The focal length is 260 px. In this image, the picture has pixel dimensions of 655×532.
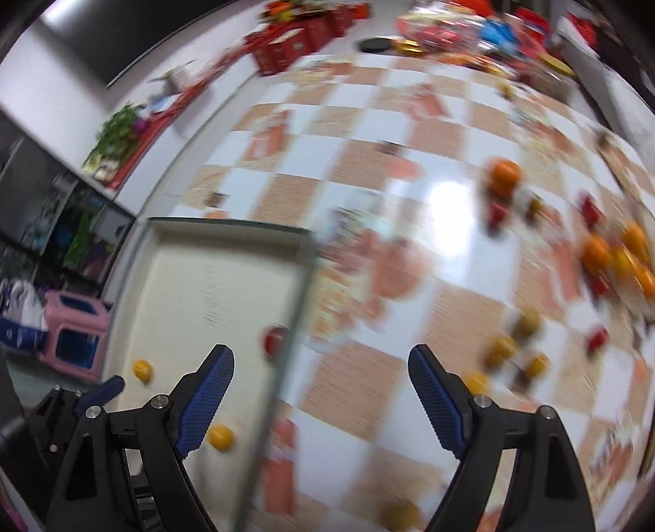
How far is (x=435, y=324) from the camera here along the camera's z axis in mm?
175

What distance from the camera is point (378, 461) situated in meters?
0.14

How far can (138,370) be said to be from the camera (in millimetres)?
193

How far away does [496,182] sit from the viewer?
0.18 meters

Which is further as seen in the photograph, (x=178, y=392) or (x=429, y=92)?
(x=429, y=92)

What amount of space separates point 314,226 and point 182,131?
155.6 cm

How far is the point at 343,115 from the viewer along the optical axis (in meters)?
0.29

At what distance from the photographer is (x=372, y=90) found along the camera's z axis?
30.2 cm

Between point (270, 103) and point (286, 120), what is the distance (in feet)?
0.22

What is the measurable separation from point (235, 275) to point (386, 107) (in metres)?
0.27

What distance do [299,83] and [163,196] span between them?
131.1cm

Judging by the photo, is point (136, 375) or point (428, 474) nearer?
point (428, 474)

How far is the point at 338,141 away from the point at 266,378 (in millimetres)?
254

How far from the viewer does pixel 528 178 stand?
19.7 cm

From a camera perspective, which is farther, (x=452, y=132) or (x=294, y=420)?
(x=452, y=132)

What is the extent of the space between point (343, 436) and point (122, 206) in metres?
1.53

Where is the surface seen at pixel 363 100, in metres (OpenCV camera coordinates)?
(0.049, -0.223, 0.296)

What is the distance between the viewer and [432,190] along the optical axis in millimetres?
218

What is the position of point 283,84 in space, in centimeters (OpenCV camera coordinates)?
(-7.1, -30.8, 35.4)

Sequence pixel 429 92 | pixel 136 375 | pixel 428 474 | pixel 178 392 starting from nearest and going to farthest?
pixel 178 392
pixel 428 474
pixel 136 375
pixel 429 92

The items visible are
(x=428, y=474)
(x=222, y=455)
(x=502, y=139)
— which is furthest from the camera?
(x=502, y=139)

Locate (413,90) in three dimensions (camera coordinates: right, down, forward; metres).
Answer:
(0.120, -0.245, 0.285)

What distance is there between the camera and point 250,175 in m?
0.28
